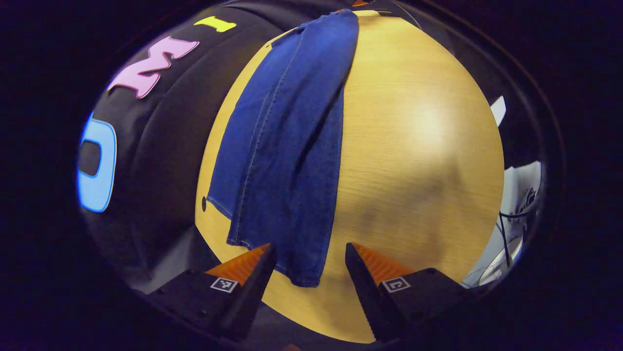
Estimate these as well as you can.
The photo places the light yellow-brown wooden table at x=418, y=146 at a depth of 12.1 centimeters.
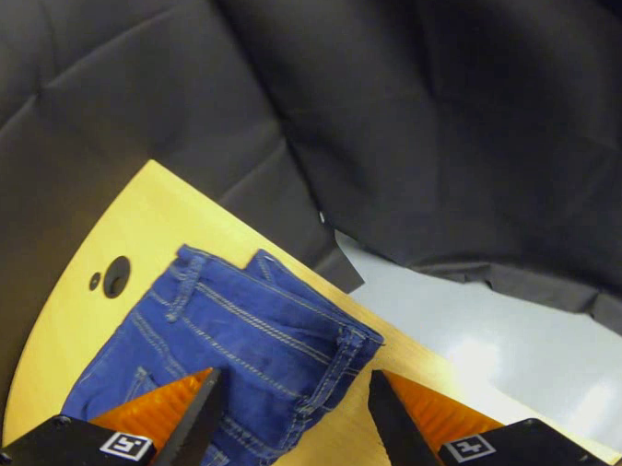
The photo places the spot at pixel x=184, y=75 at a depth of 32.0 centimeters.
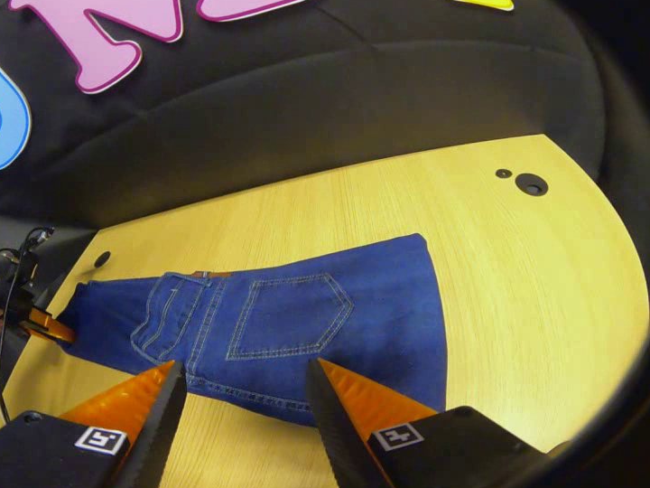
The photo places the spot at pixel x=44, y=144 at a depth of 28.5 centimeters.
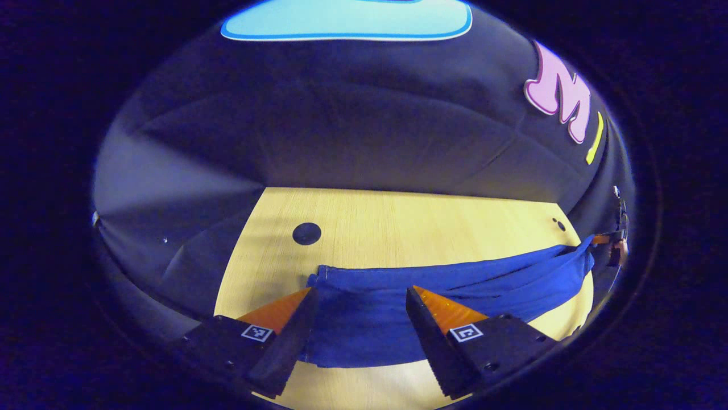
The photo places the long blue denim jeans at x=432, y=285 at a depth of 22.6 centimeters.
